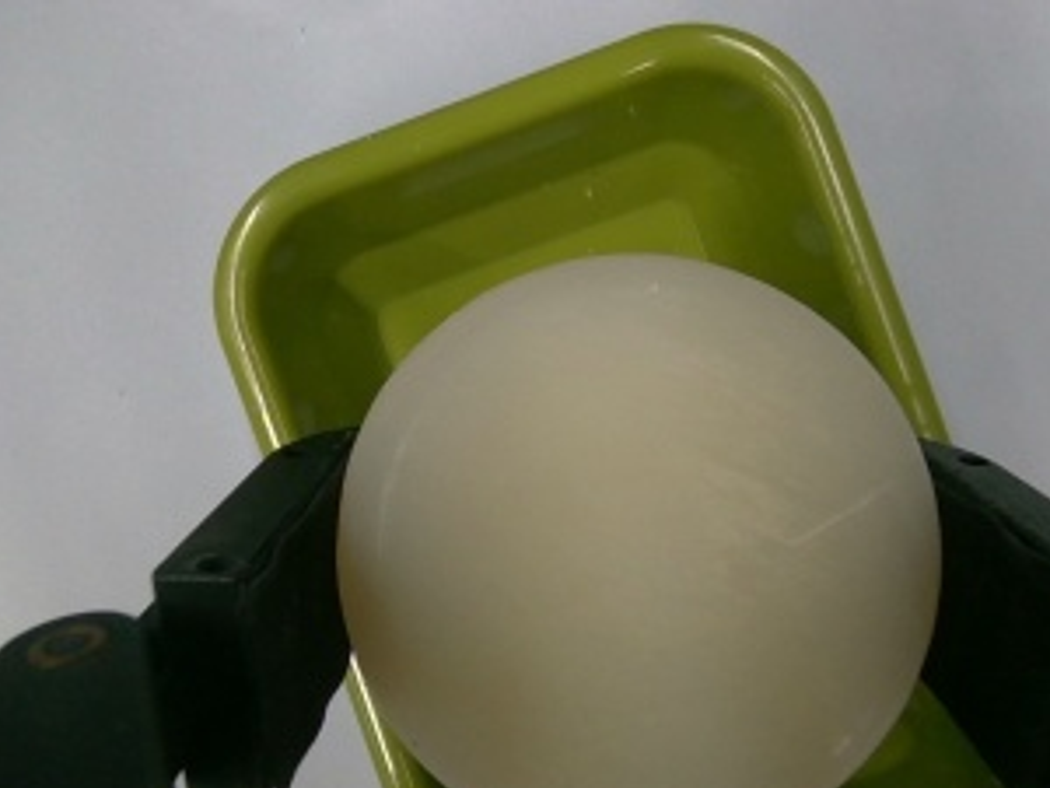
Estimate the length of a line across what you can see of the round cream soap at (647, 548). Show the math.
Actual size ≈ 6.2 cm
Edges: (341, 548), (936, 548)
Apparent size = 936 − 341 = 595 px
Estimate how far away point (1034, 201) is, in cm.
14.1
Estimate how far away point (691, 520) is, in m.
0.072
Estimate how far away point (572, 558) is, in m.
0.072
